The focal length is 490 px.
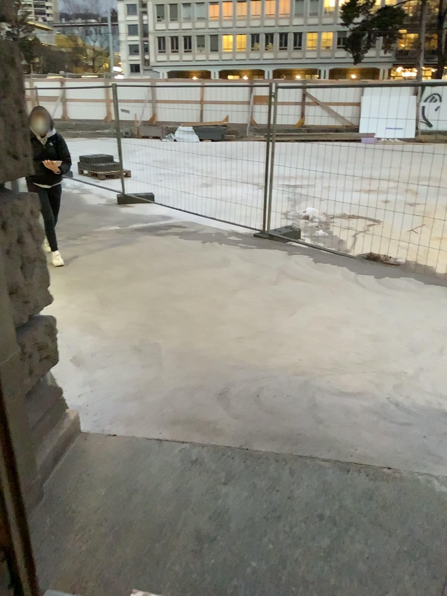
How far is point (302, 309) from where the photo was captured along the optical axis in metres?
3.88

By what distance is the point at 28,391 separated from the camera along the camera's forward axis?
6.29 ft

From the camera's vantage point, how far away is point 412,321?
365 centimetres

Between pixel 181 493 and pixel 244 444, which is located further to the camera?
pixel 244 444

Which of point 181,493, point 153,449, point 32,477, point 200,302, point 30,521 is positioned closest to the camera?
point 32,477

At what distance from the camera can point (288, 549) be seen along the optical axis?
5.43ft

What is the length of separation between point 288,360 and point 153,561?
5.33 feet

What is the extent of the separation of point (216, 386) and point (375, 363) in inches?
39.4

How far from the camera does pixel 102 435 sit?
2.26 meters

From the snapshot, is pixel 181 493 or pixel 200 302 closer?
pixel 181 493

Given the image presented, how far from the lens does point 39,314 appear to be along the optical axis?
2012mm

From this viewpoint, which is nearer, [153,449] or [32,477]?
[32,477]

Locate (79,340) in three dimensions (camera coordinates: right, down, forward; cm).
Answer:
(-97, 33, 336)

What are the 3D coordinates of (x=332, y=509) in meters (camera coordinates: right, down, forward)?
(0.41, 0.81, 1.83)

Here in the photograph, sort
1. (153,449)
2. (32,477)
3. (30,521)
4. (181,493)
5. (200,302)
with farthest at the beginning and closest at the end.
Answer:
(200,302) → (153,449) → (181,493) → (30,521) → (32,477)

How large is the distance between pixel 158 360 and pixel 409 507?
1673 mm

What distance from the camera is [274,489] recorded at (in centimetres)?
193

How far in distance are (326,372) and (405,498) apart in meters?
1.06

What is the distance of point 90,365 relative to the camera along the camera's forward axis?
9.79 ft

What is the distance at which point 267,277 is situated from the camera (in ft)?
15.5

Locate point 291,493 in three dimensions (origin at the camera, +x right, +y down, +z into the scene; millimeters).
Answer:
(264, 780, 1905)

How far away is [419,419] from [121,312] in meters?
2.35

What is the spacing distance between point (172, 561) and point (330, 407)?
1.19m
